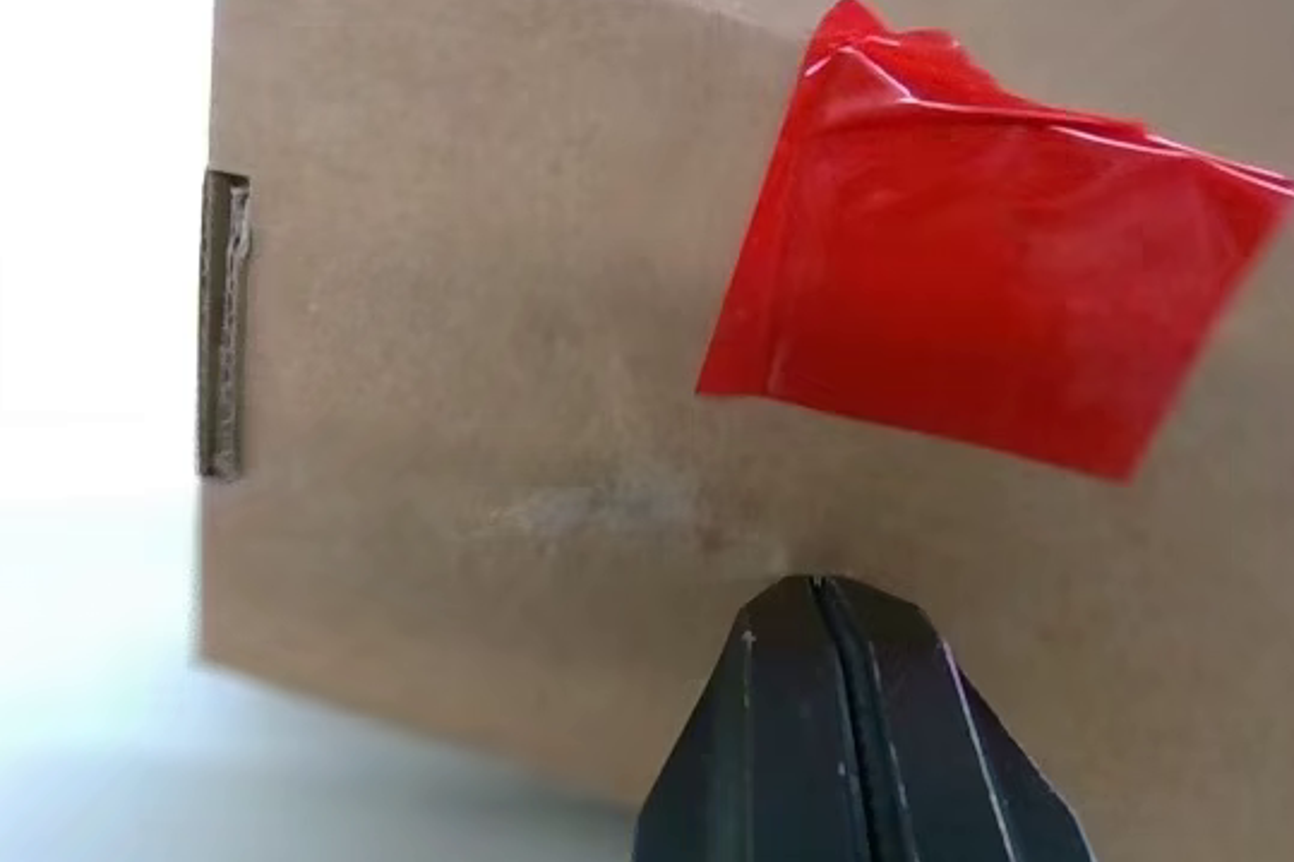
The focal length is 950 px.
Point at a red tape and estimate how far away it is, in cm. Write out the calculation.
Location: (999, 308)
Opposite edges: (760, 189), (1195, 356)
Span in the image = sqrt((1195 - 760)**2 + (356 - 189)**2) = 466 px
True span ~ 4.0 cm
Distance from the camera = focal length * true span / span in the image = 950 * 4.0 / 466 = 8.2 cm
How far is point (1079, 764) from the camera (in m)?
0.097
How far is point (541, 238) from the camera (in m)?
0.088
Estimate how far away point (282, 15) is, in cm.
8.2
